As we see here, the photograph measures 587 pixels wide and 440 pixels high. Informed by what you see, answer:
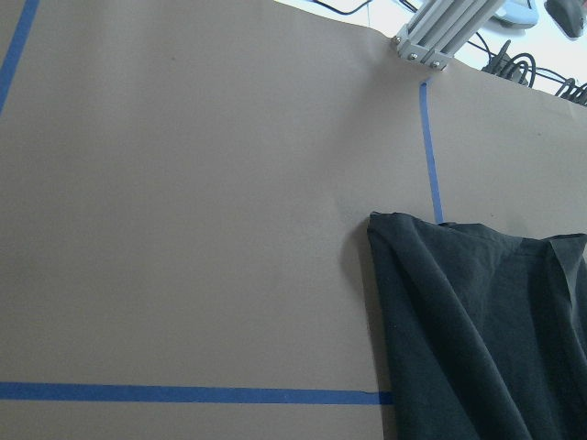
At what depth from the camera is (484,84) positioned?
1.814 ft

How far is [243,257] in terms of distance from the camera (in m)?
0.343

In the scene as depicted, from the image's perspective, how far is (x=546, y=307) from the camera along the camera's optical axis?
44.0 cm

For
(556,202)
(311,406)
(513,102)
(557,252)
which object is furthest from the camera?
(513,102)

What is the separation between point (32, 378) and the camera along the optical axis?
0.262 m

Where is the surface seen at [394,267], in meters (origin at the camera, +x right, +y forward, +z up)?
(0.089, 0.376, -0.039)

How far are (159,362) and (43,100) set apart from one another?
22.0cm

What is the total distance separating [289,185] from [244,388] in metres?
0.174

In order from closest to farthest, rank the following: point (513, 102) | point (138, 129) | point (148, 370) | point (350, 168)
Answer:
point (148, 370) → point (138, 129) → point (350, 168) → point (513, 102)

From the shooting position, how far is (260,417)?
30.2 cm

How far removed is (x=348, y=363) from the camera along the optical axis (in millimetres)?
341

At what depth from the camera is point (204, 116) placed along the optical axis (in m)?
0.379

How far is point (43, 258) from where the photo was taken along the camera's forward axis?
0.290m

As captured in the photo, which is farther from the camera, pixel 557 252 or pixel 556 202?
pixel 556 202

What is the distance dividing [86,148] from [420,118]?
1.132 ft

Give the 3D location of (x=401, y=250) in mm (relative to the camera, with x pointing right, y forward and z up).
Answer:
(95, 378, -25)

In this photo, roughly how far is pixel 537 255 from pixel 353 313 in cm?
24.5

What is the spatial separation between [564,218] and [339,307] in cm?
33.4

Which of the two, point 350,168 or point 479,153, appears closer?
point 350,168

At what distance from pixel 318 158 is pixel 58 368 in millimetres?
270

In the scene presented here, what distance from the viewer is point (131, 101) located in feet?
1.176

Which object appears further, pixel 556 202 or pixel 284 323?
pixel 556 202

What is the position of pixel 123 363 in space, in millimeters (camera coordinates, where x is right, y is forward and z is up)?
(-113, 283, -94)
